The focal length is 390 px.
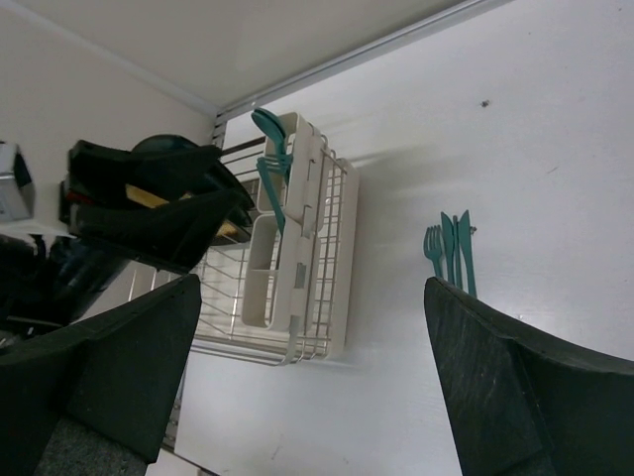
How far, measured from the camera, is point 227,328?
2.183ft

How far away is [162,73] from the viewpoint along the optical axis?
0.853 meters

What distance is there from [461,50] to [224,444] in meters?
0.720

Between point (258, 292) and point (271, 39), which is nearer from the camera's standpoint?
point (258, 292)

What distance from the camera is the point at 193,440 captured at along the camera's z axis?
69.8 centimetres

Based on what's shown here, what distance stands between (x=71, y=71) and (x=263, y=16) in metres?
0.394

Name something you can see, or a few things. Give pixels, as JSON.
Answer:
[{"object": "wire dish rack", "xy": [327, 258]}]

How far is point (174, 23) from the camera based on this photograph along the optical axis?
2.288 feet

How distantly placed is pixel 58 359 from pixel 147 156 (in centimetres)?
31.1

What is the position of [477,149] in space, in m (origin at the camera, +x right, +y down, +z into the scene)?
(0.195, -0.110, 0.497)

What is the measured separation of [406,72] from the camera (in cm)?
60.0

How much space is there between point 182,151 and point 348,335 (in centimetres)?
33.3

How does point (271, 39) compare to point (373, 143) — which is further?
point (271, 39)

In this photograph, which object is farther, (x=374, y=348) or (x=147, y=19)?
(x=147, y=19)

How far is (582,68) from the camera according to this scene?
440mm

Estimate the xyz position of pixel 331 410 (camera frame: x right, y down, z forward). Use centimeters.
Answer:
(0.8, 24.2, 53.6)

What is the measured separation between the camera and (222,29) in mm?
700

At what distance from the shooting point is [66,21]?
0.718 metres
